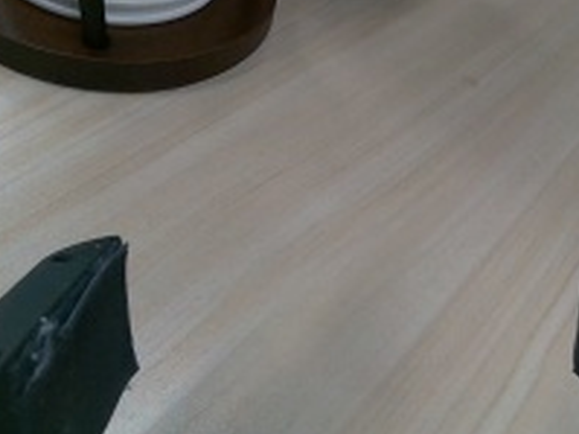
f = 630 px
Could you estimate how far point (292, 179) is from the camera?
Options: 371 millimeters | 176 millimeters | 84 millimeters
176 millimeters
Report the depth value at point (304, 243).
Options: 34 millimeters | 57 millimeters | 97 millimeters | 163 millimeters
163 millimeters
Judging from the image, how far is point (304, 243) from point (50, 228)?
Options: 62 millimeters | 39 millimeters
62 millimeters
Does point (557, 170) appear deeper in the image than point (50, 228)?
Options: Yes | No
Yes
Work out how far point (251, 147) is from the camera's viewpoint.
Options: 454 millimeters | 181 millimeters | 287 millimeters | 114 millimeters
181 millimeters
